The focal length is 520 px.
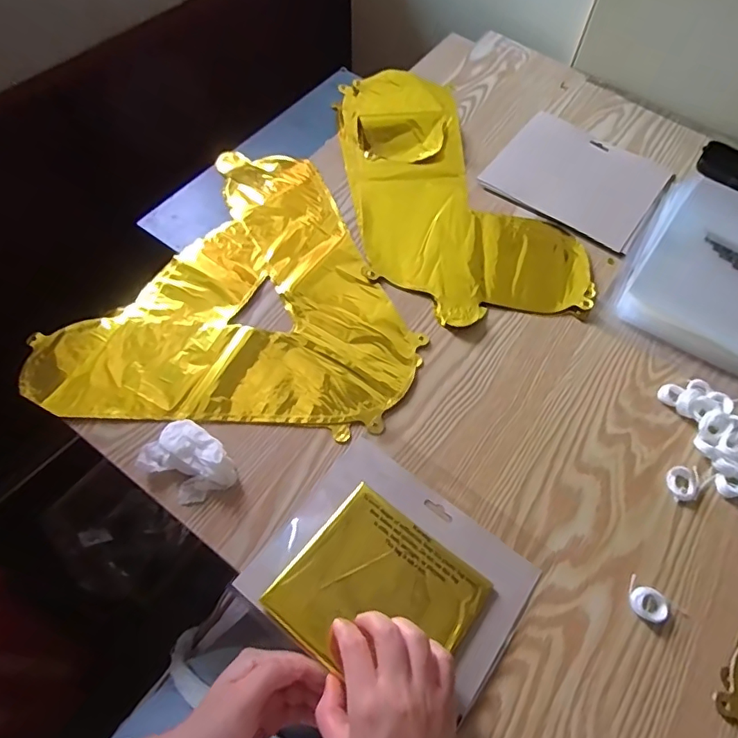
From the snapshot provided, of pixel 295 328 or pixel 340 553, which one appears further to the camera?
pixel 295 328

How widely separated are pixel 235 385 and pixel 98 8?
79.5 cm

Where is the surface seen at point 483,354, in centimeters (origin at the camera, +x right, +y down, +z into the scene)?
(12.0, -1.6, 54.2)

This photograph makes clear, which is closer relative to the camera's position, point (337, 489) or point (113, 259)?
point (337, 489)

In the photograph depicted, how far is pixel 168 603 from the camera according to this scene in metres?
0.87

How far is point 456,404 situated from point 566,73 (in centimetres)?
58.4

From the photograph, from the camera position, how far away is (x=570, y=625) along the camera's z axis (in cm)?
42.3

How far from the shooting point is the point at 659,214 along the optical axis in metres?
0.62

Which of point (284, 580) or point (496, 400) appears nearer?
point (284, 580)

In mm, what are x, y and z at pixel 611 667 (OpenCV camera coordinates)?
(190, 234, 410)

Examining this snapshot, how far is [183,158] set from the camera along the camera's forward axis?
1.18 metres

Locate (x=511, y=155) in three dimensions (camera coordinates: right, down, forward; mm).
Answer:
(189, -283, 686)

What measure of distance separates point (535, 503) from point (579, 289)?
0.25m

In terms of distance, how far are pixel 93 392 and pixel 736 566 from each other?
60.7 cm

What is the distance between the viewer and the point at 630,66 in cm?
73.5

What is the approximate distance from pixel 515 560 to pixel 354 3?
3.536 ft

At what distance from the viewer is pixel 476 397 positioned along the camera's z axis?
0.52 metres

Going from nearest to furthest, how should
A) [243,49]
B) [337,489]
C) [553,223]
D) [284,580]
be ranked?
[284,580]
[337,489]
[553,223]
[243,49]

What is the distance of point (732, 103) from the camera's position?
69.2 cm

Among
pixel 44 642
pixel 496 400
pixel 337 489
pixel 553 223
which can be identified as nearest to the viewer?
pixel 337 489

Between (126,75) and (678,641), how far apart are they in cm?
116.8

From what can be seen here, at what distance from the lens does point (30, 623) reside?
2.566 feet

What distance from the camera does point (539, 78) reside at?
76.7cm
